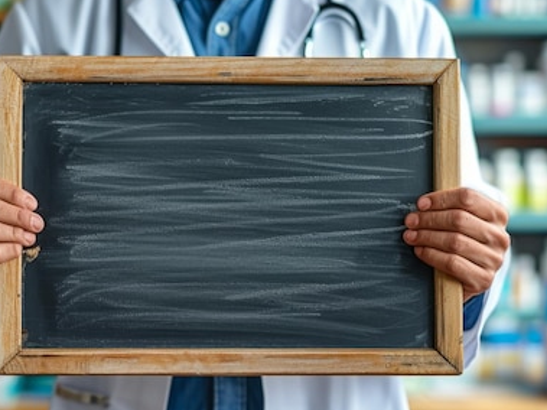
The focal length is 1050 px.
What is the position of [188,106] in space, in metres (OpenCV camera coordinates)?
(-0.12, -0.14, 1.53)

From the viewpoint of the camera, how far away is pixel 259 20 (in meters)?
1.82

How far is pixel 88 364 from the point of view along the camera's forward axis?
1.45 m

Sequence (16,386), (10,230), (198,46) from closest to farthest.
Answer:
(10,230) < (198,46) < (16,386)

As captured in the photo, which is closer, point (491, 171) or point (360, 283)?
point (360, 283)

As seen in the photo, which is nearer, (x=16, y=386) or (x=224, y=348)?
(x=224, y=348)

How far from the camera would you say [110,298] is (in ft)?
4.93

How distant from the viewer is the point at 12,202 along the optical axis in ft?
4.74

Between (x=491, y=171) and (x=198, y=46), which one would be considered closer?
(x=198, y=46)

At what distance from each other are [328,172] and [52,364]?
0.48 meters

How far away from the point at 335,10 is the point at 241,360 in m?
0.66

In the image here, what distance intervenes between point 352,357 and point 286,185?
0.87 feet

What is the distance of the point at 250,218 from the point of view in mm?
1542

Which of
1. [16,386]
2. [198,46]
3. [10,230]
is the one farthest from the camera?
[16,386]

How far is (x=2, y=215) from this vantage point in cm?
143

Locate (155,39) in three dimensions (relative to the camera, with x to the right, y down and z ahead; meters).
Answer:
(-0.20, -0.28, 1.78)

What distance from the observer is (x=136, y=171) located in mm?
1528

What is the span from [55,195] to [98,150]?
0.09m

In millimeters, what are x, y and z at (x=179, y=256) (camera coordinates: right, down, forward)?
(-137, 75, 1529)

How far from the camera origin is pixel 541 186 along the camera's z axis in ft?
13.4

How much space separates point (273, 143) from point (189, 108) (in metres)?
0.13

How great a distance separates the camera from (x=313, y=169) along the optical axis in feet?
5.09

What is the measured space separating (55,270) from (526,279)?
2.94m
